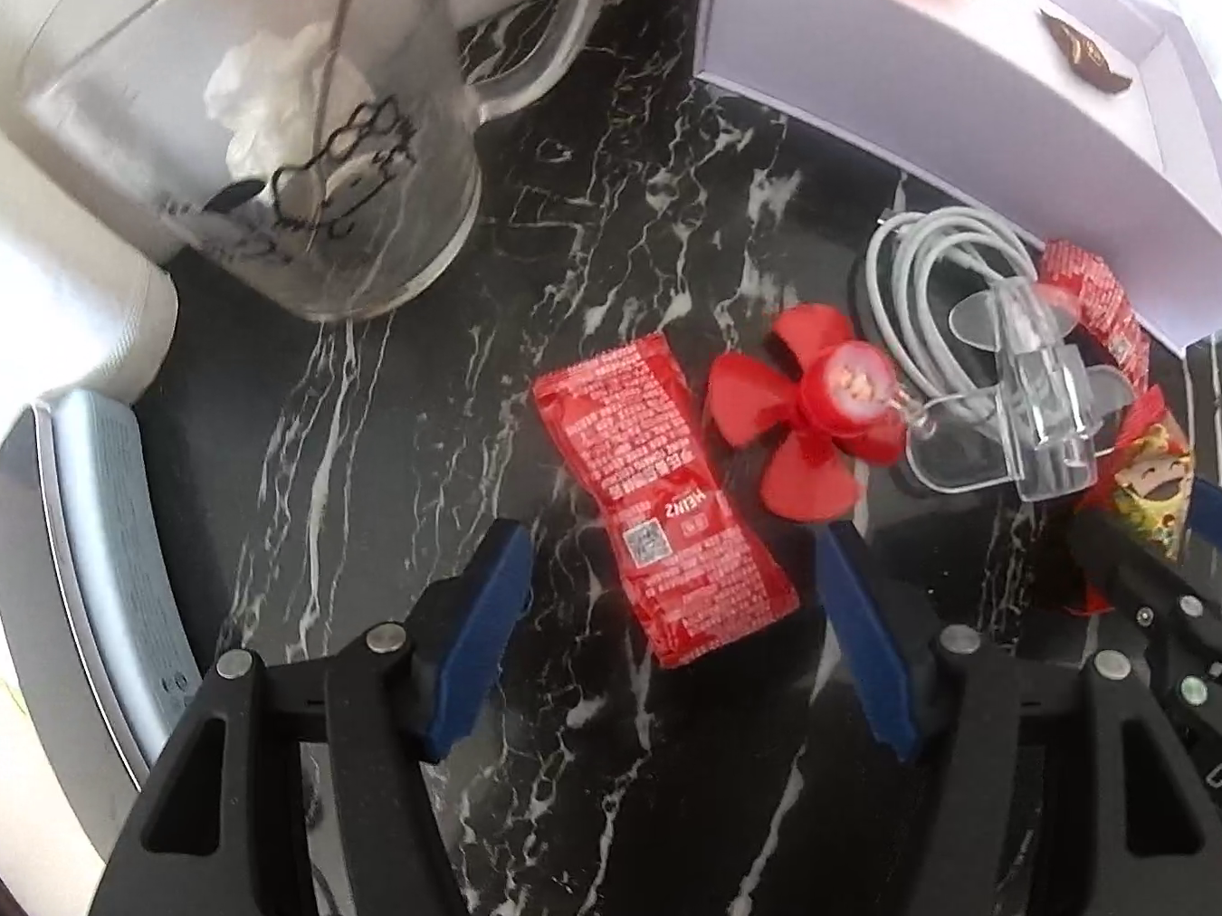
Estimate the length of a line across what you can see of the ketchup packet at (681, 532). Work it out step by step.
Real size ≈ 7.4 cm
Edges: (598, 355), (733, 643)
Size in pixels = √((733 - 598)² + (643 - 355)²) = 318 px
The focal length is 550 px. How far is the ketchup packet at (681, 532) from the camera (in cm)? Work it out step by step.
Distance = focal length × real size / size in pixels = 550 × 7.4 / 318 = 12.8 cm
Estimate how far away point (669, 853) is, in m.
0.099
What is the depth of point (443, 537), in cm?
11.8
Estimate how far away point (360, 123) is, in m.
0.080
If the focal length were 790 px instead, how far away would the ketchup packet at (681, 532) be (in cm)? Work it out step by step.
Distance = focal length × real size / size in pixels = 790 × 7.4 / 318 = 18.4 cm
